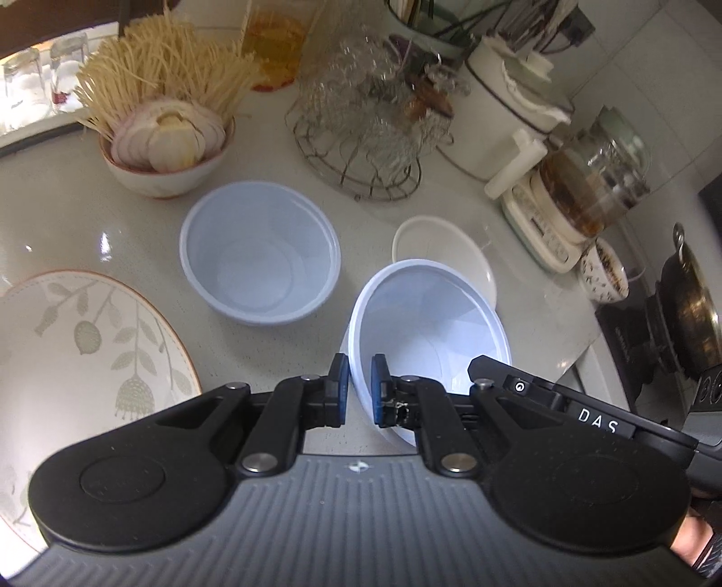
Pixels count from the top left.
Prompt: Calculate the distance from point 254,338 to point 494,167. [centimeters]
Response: 40.6

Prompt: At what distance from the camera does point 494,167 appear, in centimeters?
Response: 45.2

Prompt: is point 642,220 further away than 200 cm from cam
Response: nope

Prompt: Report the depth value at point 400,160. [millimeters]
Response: 311

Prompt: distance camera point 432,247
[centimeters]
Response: 33.7

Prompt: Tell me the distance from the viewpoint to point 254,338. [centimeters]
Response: 24.5

